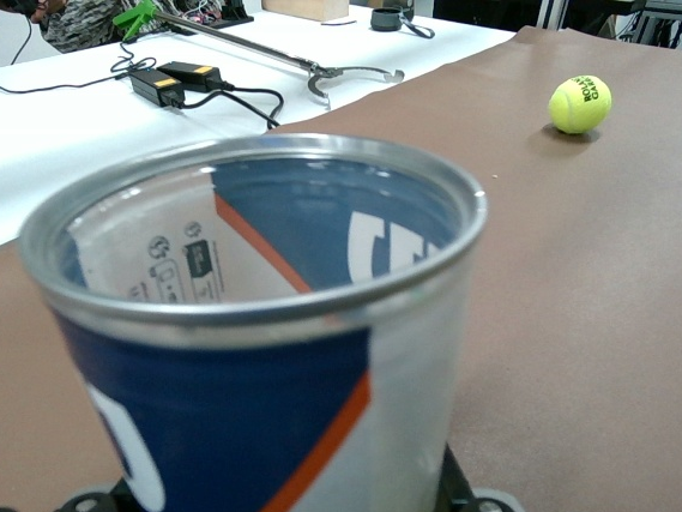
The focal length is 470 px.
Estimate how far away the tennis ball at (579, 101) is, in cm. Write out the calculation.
Actual size: about 6.5 cm
Edges: (570, 80), (591, 128)
Size in the image = sqrt((591 - 570)^2 + (128 - 80)^2) = 52 px
Depth = focal length * actual size / size in the image = 470 * 6.5 / 52 = 58.8 cm
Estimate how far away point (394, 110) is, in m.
0.662
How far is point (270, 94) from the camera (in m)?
0.744
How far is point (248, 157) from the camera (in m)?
0.143
